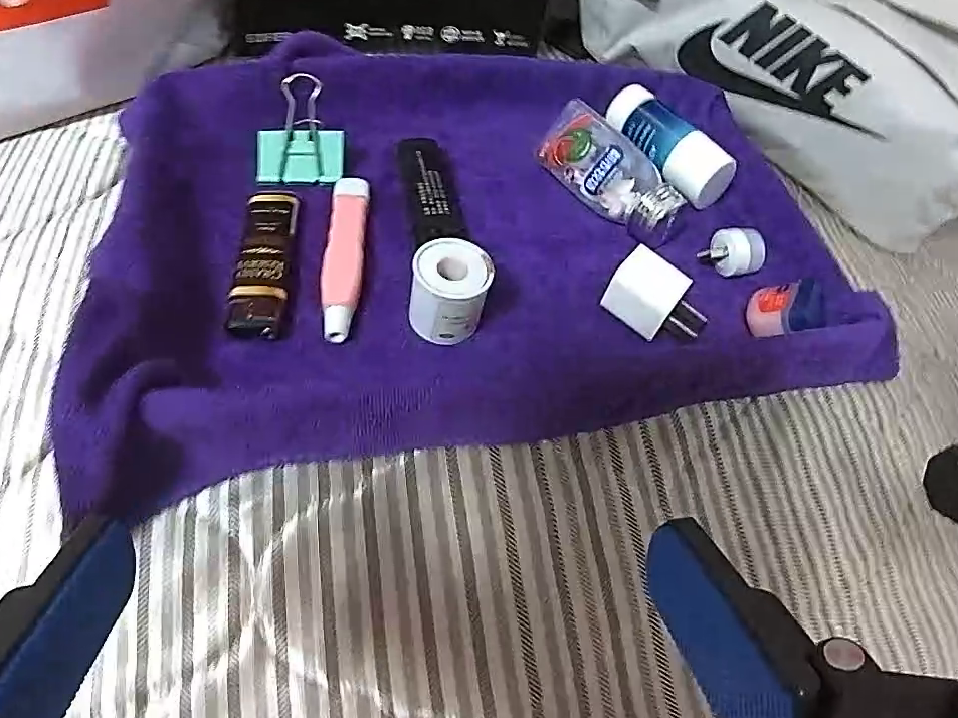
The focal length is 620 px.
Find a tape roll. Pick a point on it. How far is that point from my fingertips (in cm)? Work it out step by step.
Where the fingertips would meet: at (390, 508), depth ≈ 13.1 cm
Tape roll: at (452, 272), depth ≈ 23.6 cm
Ahead = object depth - fingertip depth = 23.6 - 13.1 = 10.5 cm
Right of the fingertips ≈ 2.4 cm
Down from the fingertips ≈ -6.4 cm
Distance = √(ahead² + right² + down²) = √(10.5² + 2.4² + (-6.4)²) = 12.5 cm
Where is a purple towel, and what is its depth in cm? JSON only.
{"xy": [168, 408], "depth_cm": 18.5}
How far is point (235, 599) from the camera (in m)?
0.187
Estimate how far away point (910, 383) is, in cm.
25.4
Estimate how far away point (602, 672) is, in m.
0.177
